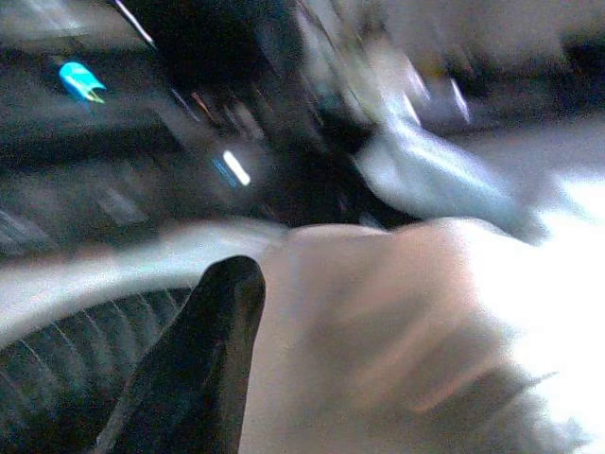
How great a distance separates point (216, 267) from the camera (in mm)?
92

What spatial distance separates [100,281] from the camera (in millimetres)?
400

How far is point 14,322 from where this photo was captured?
38.4 centimetres

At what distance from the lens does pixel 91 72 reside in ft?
1.279

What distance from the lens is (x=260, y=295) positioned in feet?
0.321

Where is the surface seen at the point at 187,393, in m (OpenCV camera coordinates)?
(-0.018, 0.025, 0.058)

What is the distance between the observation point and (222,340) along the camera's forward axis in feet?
0.219

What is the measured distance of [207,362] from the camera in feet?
0.203

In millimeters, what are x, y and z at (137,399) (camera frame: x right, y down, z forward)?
(-26, 26, 58)

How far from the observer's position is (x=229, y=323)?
0.234 ft

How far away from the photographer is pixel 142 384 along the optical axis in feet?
0.195
